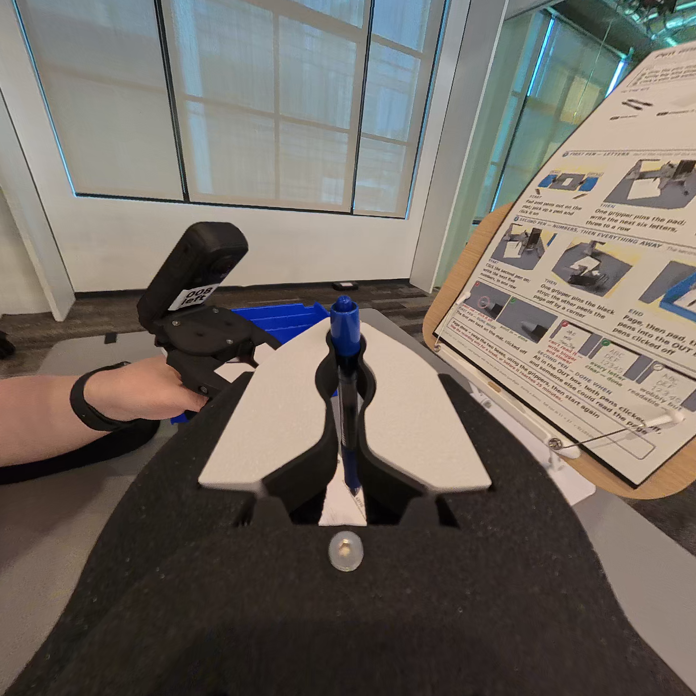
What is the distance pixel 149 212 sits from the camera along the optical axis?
2289 millimetres

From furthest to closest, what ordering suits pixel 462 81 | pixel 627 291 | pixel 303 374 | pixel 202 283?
pixel 462 81, pixel 627 291, pixel 202 283, pixel 303 374

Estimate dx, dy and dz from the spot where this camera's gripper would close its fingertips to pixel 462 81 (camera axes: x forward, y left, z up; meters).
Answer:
(2.598, -1.077, 2.495)

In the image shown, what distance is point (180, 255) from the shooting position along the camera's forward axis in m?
0.20

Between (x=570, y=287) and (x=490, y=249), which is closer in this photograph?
(x=570, y=287)

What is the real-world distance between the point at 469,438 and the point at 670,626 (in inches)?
17.35

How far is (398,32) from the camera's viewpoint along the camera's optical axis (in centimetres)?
251.4

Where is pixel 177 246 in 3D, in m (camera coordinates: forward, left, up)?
(0.203, 0.119, 0.071)

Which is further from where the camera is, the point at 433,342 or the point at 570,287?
the point at 433,342

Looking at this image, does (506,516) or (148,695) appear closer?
(148,695)

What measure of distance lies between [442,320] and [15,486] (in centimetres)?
58.1

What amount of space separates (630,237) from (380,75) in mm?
3284

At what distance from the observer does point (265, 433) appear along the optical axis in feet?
0.24

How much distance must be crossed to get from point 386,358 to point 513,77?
3.88 m

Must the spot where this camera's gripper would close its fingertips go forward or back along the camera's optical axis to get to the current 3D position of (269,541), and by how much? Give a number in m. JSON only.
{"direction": "back", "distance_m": 0.093}

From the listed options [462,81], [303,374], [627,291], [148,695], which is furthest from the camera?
[462,81]

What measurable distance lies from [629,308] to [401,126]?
11.174ft

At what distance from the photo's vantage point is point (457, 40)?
8.763 ft

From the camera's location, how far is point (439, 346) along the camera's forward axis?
43.5 centimetres

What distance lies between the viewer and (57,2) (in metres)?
1.69

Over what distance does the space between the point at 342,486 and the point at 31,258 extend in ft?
8.32

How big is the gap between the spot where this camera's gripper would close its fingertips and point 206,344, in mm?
141

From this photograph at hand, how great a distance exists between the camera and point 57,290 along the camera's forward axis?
202.0 cm

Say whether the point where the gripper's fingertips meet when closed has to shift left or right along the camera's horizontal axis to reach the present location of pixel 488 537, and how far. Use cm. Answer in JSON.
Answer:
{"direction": "right", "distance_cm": 2.7}

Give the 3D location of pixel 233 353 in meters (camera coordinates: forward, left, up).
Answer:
(0.254, 0.099, -0.005)

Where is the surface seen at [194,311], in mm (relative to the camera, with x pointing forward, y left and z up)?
(253, 133, 31)

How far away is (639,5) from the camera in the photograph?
263.2cm
